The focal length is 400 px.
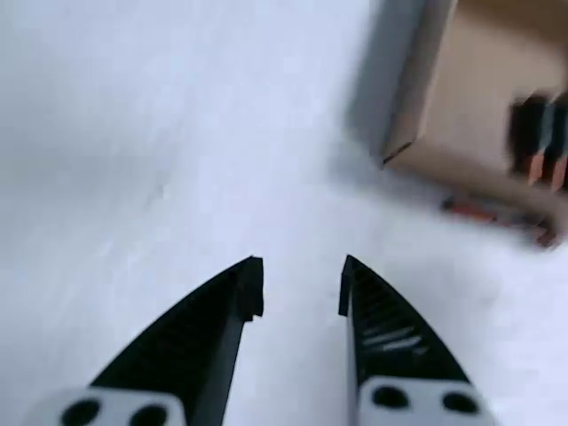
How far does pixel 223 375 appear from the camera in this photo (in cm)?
9.6

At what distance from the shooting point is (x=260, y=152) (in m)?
0.254

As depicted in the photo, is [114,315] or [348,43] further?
[348,43]

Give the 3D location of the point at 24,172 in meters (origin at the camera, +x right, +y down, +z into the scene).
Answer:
(-0.147, -0.023, 0.227)

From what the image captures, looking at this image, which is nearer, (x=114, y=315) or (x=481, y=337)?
(x=114, y=315)

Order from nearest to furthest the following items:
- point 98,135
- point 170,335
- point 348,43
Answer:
1. point 170,335
2. point 98,135
3. point 348,43

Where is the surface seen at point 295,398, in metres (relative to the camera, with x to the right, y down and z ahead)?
(0.005, 0.104, 0.225)

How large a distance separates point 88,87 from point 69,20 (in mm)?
48

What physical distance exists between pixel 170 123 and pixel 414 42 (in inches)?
7.27

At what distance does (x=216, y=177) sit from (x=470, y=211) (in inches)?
6.49

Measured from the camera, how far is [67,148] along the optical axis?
234mm

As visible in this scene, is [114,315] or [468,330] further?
[468,330]

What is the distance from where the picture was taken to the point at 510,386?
9.67 inches

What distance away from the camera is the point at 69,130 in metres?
0.237

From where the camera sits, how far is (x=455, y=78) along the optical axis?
29.2 cm

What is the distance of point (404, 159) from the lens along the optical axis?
0.243m

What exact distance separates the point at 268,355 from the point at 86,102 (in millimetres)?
184

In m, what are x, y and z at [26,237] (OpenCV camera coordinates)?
(-0.142, 0.013, 0.220)

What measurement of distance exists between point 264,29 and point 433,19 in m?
0.114

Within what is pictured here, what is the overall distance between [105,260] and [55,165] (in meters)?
0.063

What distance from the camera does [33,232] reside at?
22.1cm

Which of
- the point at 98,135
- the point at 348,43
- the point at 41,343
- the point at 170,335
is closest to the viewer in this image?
the point at 170,335

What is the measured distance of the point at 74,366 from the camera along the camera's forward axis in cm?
21.1
